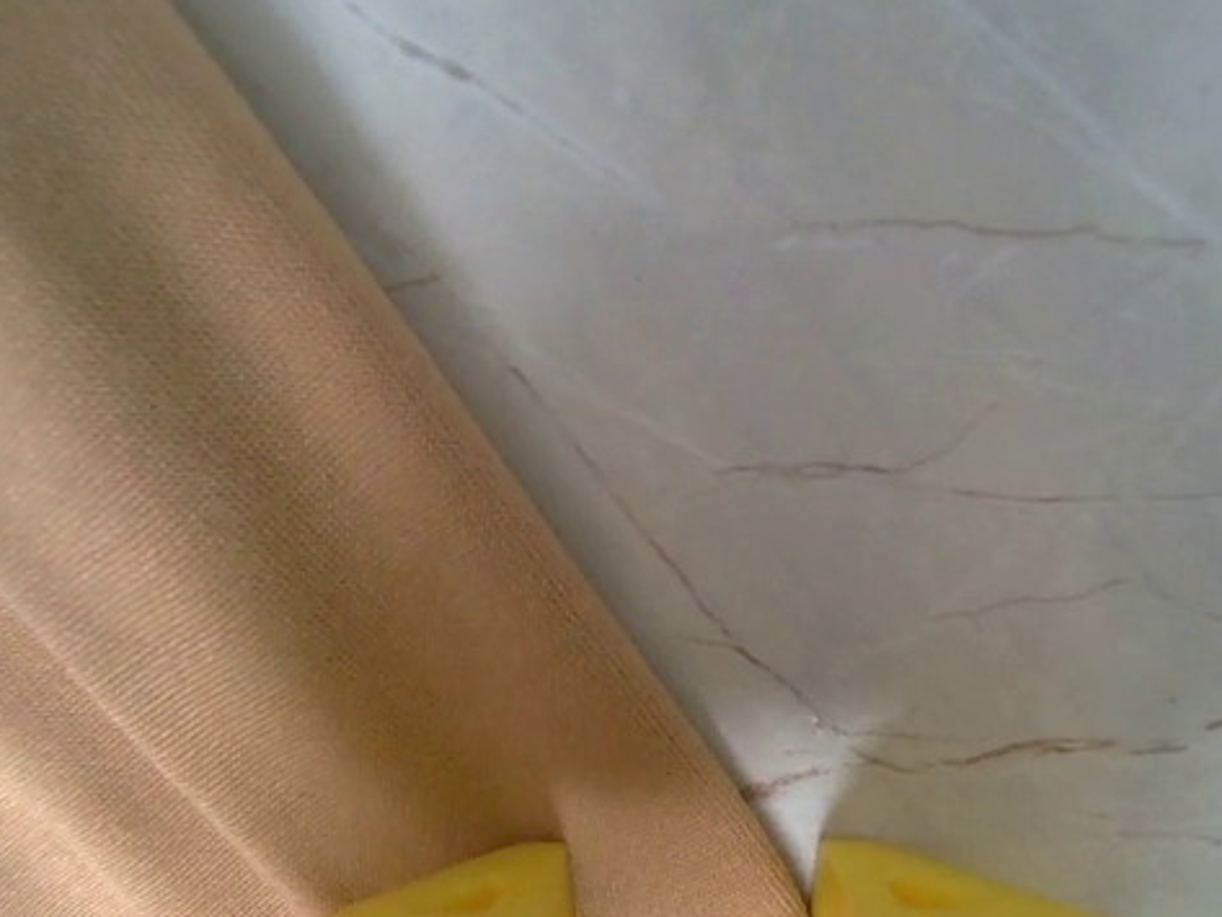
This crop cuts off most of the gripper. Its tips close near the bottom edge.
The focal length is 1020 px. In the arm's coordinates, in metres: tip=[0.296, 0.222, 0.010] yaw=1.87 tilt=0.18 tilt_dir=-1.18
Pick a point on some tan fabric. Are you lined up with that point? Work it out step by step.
Tan fabric: pixel (231, 644)
Going straight down, the gripper lands at: (691, 895)
Gap right in the image ≈ -0.035 m
Gap up in the image ≈ 0.029 m
Image right, in the arm's axes = (cos(yaw), sin(yaw)) = (cos(1.87), sin(1.87)) = (-0.295, 0.956)
Image up, in the arm's axes = (-sin(yaw), cos(yaw)) = (-0.956, -0.295)
Move = gap right · image right + gap up · image up = -0.035 · (-0.295, 0.956) + 0.029 · (-0.956, -0.295) = (-0.017, -0.042) m
Goal = tip + move = (0.296, 0.222) + (-0.017, -0.042) = (0.279, 0.180) m
Distance to move = √((-0.017)² + (-0.042)²) = 0.045 m
Lined up (within 0.02 m)? 0.045 ≥ 0.02, so no
